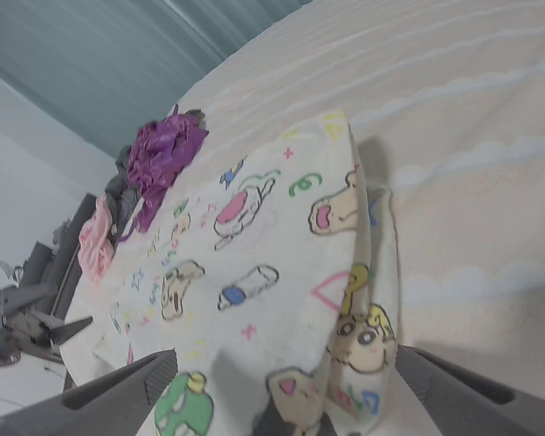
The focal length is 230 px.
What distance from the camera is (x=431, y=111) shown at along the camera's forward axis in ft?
0.497

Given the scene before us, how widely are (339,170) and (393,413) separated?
12.5 centimetres

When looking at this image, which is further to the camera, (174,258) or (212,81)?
(212,81)

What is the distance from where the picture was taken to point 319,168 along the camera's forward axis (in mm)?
132

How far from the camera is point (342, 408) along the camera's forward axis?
0.076 meters

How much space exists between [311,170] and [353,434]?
13.3cm

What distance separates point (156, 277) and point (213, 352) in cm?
10.2

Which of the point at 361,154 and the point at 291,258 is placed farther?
the point at 361,154

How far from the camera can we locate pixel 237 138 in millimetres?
346

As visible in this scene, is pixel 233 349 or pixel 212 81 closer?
pixel 233 349

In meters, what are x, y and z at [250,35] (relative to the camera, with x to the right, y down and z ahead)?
(-0.133, -1.075, 1.183)

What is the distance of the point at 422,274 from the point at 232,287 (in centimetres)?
10.3

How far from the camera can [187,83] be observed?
4.806ft

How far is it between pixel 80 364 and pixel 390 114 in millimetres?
663

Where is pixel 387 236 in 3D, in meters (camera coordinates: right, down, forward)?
(0.067, 0.010, 0.127)

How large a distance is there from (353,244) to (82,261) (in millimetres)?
646

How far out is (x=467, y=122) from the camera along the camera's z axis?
12.7 cm

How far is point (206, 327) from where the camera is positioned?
11.2cm

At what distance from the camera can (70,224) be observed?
5.732 feet

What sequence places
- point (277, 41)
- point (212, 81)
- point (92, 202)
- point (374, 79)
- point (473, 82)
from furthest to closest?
point (92, 202) > point (212, 81) > point (277, 41) > point (374, 79) > point (473, 82)

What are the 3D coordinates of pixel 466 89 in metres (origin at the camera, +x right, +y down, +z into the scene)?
(0.152, -0.105, 0.138)

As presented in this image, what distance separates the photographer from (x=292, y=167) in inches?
5.70

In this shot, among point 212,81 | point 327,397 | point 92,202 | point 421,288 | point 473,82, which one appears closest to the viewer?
point 327,397
